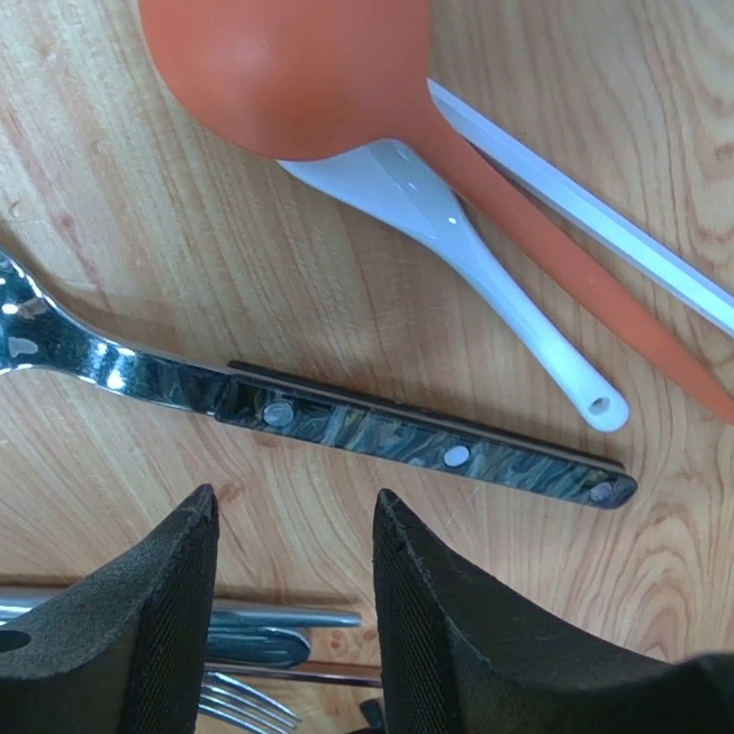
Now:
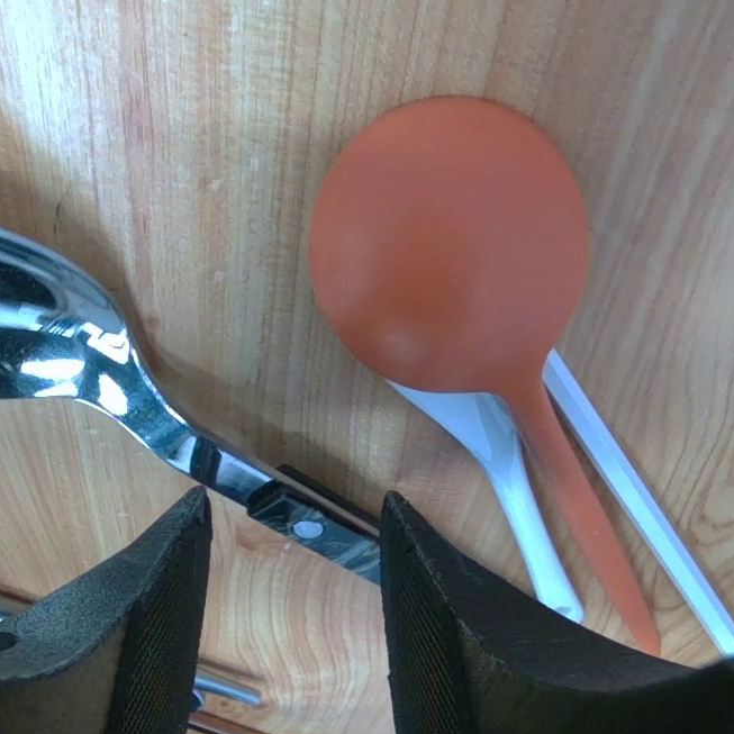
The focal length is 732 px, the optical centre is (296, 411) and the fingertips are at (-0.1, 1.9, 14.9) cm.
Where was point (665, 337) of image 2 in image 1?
[551, 34]
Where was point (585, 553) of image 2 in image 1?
[604, 321]
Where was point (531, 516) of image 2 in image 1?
[521, 302]
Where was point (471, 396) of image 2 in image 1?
[368, 150]
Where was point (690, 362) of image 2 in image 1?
[591, 52]
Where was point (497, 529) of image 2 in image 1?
[499, 336]
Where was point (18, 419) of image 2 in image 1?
[1, 383]
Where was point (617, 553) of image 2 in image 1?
[637, 312]
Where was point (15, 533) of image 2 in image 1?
[51, 512]
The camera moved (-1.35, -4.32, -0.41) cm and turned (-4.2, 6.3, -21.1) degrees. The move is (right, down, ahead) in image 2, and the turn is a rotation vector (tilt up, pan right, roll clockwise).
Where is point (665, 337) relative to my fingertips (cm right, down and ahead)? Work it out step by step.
Match in image 1: (551, 34)
Lens distortion: small
Corrected for the turn = (551, 34) rotated by (4.2, -6.3, 21.1) degrees = (598, 86)
Disparity in y = 86 − 337 = -251 px
Pixels from centre = 86 − 411 = -325 px
Depth = (focal length × move down − pixels from centre × move ahead) / disparity = (732 × (-4.32) − (-325) × (-0.41)) / (-251) = (-3162.24 − 133.25) / (-251) = -3295.49 / (-251) = 13.1 cm
Right of the camera = (x − centre x) × depth / focal length = (665 − 296) × 13.1 / 732 = 6.6 cm
Down from the camera = (y − centre y) × depth / focal length = (337 − 411) × 13.1 / 732 = -1.3 cm
Offset = (right, down, depth) − fingertips = (6.6, -1.3, 13.1) − (-0.1, 1.9, 14.9) = (6.7, -3.2, -1.8) cm
If I closed now, would that point be between the fingertips? no
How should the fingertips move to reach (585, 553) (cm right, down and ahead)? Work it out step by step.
Match in image 1: (604, 321)
Lens distortion: small
Corrected for the turn = (604, 321) rotated by (4.2, -6.3, 21.1) degrees = (537, 371)
Disparity in y = 371 − 553 = -182 px
Pixels from centre = 371 − 411 = -40 px
Depth = (focal length × move down − pixels from centre × move ahead) / disparity = (732 × (-4.32) − (-40) × (-0.41)) / (-182) = (-3162.24 − 16.4) / (-182) = -3178.64 / (-182) = 17.5 cm
Right of the camera = (x − centre x) × depth / focal length = (585 − 296) × 17.5 / 732 = 6.9 cm
Down from the camera = (y − centre y) × depth / focal length = (553 − 411) × 17.5 / 732 = 3.4 cm
Offset = (right, down, depth) − fingertips = (6.9, 3.4, 17.5) − (-0.1, 1.9, 14.9) = (7.0, 1.5, 2.6) cm
If I closed now, would that point be between the fingertips? no
